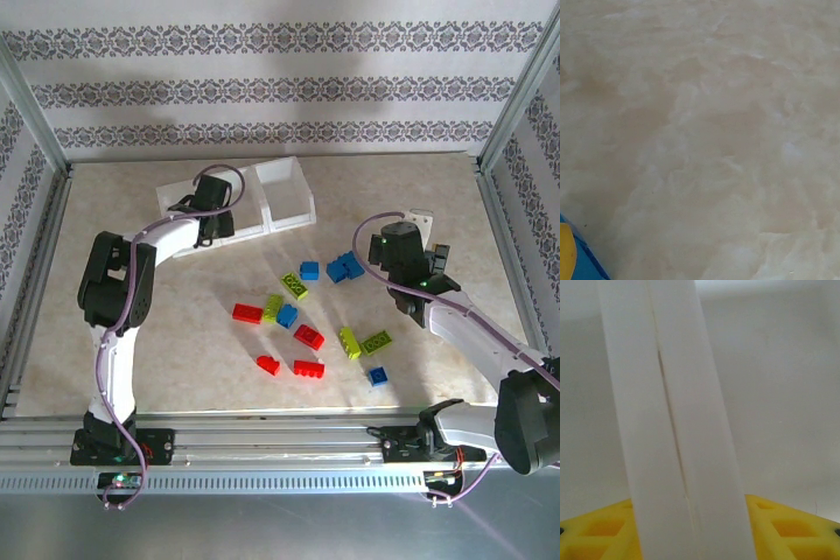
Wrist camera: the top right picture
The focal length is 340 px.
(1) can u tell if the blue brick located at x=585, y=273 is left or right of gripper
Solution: left
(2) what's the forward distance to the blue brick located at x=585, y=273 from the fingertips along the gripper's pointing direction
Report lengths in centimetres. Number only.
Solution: 7.1
